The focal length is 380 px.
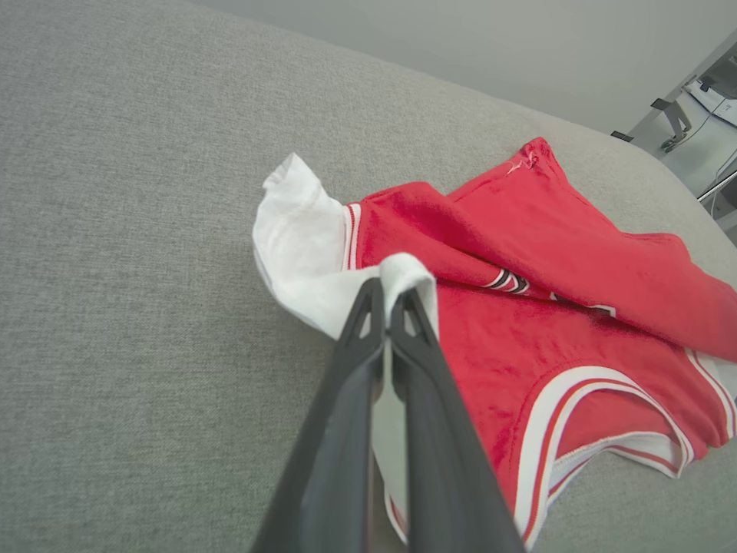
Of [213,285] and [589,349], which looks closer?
[213,285]

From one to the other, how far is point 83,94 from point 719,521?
1.619 feet

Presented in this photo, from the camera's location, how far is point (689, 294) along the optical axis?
0.286 metres

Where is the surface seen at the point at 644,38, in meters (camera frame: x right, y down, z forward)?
(0.481, -0.415, 0.610)

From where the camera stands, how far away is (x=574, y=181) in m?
0.381

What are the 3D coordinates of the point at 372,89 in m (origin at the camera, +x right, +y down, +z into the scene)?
(0.004, -0.173, 0.338)

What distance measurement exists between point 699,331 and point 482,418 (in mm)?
217

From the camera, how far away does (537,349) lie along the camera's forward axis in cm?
23.3

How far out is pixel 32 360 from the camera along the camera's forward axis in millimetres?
143

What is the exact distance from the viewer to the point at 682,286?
286 millimetres

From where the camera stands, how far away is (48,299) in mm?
154

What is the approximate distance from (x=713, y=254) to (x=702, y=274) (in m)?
0.185

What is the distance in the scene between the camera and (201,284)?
7.11 inches

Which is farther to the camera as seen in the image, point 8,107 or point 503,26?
point 503,26

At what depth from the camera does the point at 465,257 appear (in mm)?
226

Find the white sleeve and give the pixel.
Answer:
(300,230)

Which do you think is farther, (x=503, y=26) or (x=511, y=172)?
(x=503, y=26)

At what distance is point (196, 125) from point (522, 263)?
0.220 m
